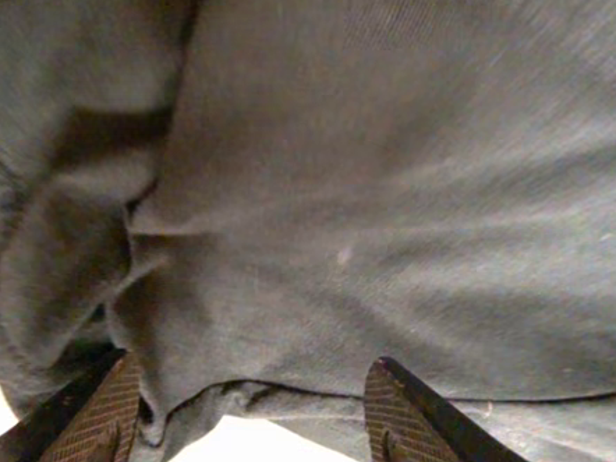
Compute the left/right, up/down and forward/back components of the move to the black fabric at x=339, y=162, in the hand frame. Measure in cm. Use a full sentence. To bring the fingertips to the black fabric at x=339, y=162, the gripper must move 2.4 centimeters right, 2.9 centimeters up and 4.8 centimeters forward.
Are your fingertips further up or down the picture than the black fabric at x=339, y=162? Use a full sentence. The fingertips are further down in the picture.
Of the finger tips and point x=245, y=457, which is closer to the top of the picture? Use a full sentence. The finger tips are nearer the top of the picture than point x=245, y=457.
